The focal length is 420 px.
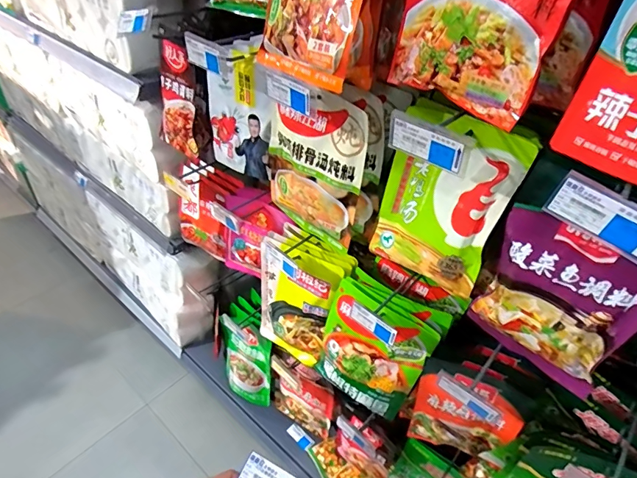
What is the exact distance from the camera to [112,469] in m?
1.22

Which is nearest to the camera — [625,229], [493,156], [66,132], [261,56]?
[625,229]

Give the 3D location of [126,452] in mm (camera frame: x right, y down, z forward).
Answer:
(-590, 658, 1264)

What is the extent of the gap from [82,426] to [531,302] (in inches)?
53.26

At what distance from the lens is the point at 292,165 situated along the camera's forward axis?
707mm

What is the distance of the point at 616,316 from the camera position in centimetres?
48.7

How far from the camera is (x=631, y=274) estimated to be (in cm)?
46.0

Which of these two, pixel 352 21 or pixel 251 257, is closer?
pixel 352 21

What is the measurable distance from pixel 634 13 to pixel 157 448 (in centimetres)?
145.5

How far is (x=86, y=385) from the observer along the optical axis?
4.470 feet

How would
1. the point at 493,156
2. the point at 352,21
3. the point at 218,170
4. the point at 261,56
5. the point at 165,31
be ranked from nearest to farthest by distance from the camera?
the point at 352,21, the point at 493,156, the point at 261,56, the point at 165,31, the point at 218,170

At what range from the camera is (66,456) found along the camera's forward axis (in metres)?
1.21

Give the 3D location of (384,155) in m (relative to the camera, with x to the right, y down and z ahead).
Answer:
(0.099, -0.126, 0.645)

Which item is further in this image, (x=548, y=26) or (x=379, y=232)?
(x=379, y=232)

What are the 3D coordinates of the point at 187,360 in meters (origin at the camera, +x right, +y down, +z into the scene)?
(-0.439, 0.410, 1.393)

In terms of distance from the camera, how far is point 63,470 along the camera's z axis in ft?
3.89

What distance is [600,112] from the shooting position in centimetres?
38.9

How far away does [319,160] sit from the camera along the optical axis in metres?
0.67

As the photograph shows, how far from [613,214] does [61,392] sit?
1.55 metres

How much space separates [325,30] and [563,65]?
10.39 inches

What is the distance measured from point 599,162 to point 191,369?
131.0 centimetres

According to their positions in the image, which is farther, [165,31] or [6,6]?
[6,6]

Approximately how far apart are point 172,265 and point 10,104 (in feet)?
2.85
